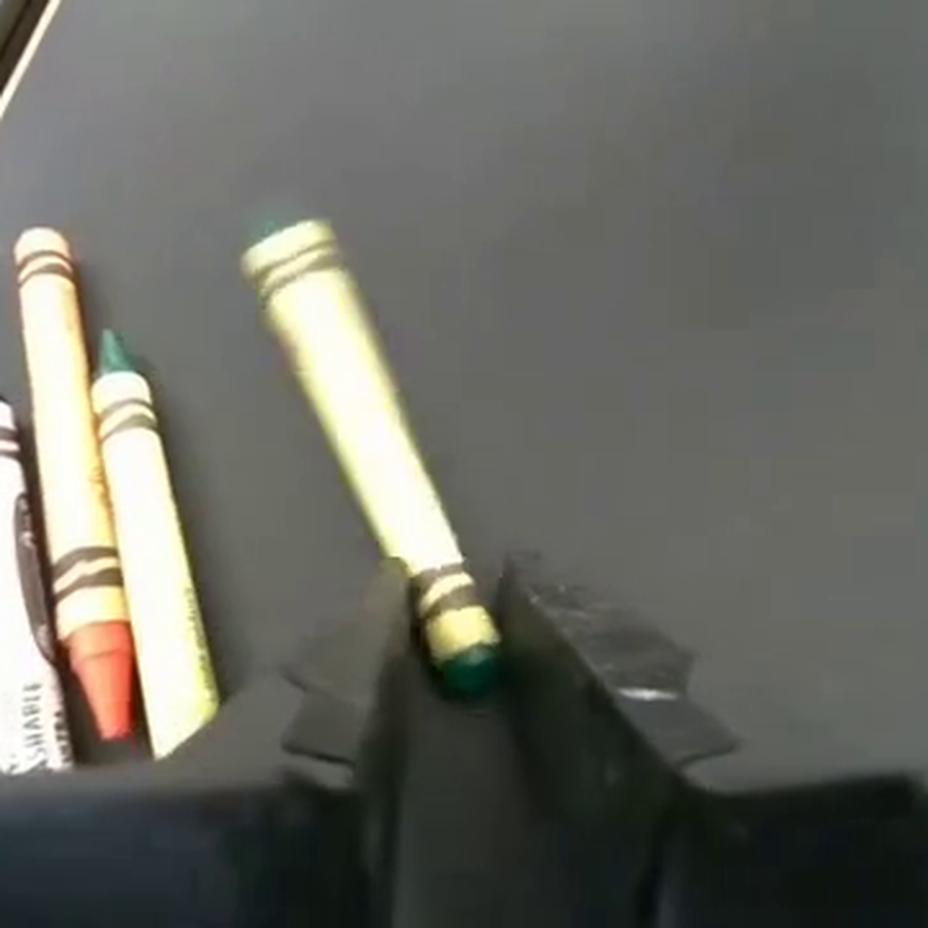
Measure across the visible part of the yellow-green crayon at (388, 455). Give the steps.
True size ≈ 1.1 cm
Edges: (344, 475), (415, 444)
Size in pixels = √((415 − 344)² + (475 − 444)²) = 77 px
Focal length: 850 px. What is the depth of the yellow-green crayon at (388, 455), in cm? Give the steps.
Distance from the camera = focal length × true size / size in pixels = 850 × 1.1 / 77 = 12.1 cm
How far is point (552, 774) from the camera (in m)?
0.087
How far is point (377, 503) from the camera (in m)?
0.118
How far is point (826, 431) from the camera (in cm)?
12.1
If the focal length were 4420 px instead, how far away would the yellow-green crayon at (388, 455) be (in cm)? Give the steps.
Distance from the camera = focal length × true size / size in pixels = 4420 × 1.1 / 77 = 63.1 cm
